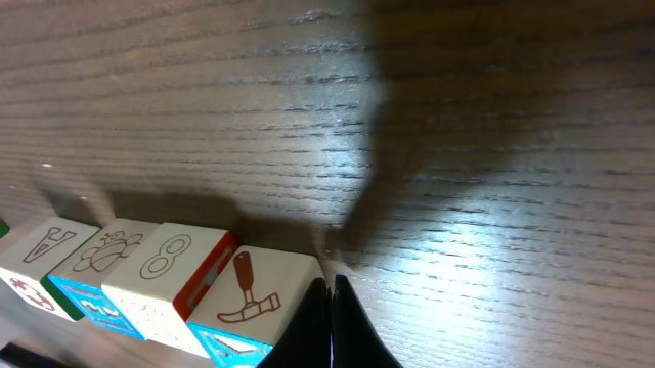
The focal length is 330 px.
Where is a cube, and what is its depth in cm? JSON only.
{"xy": [48, 244], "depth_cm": 13.9}
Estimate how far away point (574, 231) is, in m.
0.07
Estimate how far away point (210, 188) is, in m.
0.10
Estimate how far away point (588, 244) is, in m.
0.07
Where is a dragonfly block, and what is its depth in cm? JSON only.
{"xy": [78, 276], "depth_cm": 11.2}
